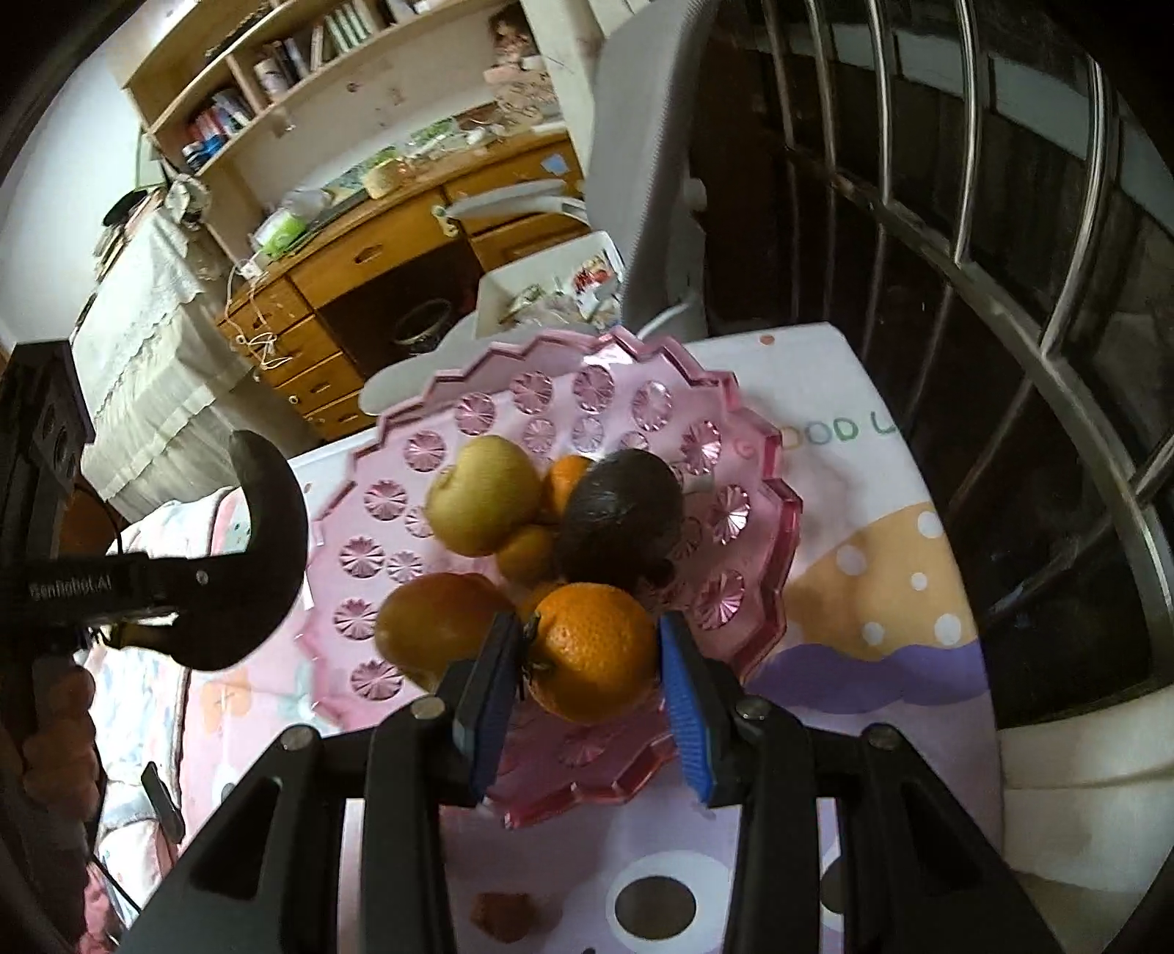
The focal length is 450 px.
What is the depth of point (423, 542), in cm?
28.7
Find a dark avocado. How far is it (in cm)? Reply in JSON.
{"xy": [625, 508], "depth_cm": 20.4}
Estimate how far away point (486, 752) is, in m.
0.076
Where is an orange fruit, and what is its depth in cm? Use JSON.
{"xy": [593, 654], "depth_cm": 11.1}
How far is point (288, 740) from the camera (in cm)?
6.3
